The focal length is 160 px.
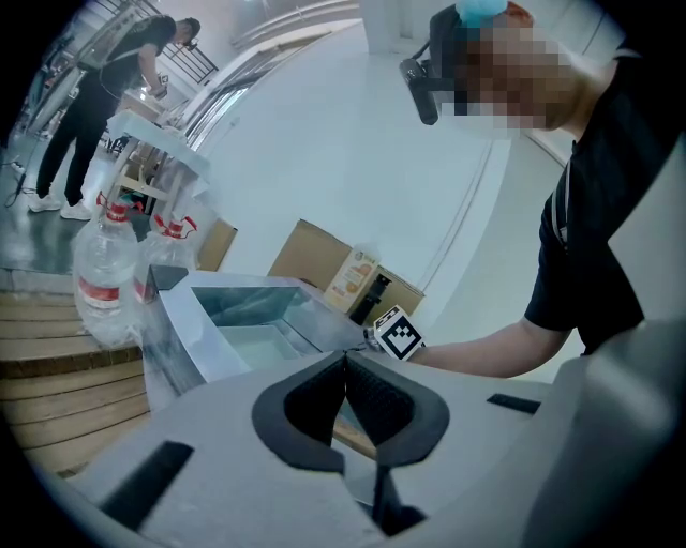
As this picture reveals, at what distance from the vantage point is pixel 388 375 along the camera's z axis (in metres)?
0.072

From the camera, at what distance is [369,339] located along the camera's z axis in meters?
0.281

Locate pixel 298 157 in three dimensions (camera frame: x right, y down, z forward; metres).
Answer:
(-0.245, -0.627, 0.756)

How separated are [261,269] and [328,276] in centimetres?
36.4

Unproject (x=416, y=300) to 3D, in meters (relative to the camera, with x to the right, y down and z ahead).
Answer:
(0.262, 0.101, 0.546)

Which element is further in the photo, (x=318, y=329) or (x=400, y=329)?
(x=318, y=329)

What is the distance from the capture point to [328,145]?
2.359 feet

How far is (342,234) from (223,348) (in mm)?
582

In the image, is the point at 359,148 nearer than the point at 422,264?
No

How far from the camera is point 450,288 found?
1.734 feet

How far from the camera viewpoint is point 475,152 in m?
0.541

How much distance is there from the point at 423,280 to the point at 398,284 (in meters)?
0.103

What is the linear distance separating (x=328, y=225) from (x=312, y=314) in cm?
38.6

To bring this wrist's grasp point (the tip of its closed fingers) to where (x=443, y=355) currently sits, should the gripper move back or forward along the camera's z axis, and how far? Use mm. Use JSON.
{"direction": "forward", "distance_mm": 128}

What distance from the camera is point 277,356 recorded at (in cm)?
33.6

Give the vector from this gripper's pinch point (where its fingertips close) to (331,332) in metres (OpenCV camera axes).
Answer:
(-0.043, 0.128, 0.356)

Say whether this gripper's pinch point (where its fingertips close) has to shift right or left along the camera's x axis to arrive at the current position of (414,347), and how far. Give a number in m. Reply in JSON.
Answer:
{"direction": "right", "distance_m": 0.105}

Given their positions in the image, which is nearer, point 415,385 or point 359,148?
point 415,385

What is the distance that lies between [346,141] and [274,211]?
51.8cm

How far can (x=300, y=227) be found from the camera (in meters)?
0.693

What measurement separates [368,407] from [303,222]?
712 millimetres

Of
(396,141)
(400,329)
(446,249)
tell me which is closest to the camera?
(400,329)

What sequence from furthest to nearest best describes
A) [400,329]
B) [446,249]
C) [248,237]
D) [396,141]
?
[248,237]
[396,141]
[446,249]
[400,329]

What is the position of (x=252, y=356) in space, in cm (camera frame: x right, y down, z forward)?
(-19.1, 17.9, 29.0)

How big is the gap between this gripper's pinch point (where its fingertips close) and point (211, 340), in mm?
157

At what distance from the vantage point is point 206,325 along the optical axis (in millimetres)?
152

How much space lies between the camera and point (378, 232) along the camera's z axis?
2.046ft
